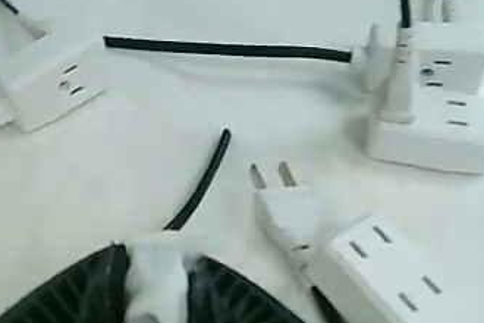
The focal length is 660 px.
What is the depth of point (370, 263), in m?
0.208
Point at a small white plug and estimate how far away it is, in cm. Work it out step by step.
Pixel: (57, 74)
Edges: (29, 46), (68, 112)
Span in the image = √((68 - 29)² + (112 - 46)²) = 77 px
Actual span ≈ 3.2 cm
Distance = focal length · actual span / span in the image = 660 · 3.2 / 77 = 27.4 cm
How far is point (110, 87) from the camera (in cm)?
30.3
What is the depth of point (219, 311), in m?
0.112
